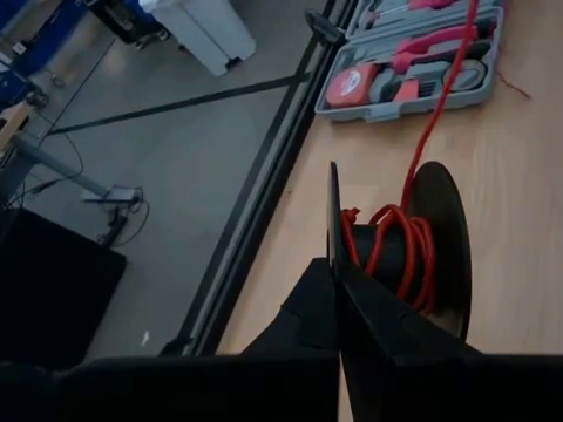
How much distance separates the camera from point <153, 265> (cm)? Close to 195.3 centimeters.
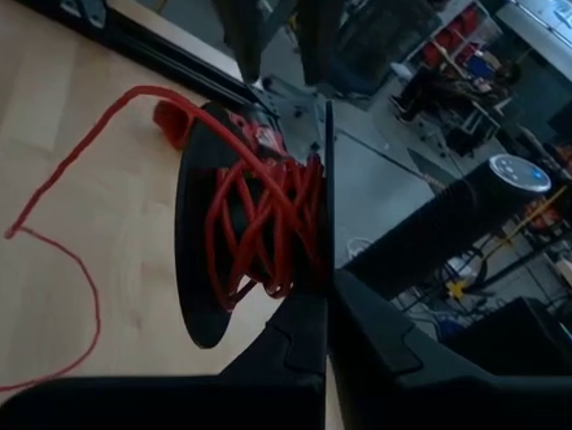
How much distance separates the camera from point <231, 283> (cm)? Close to 12.4 centimeters.
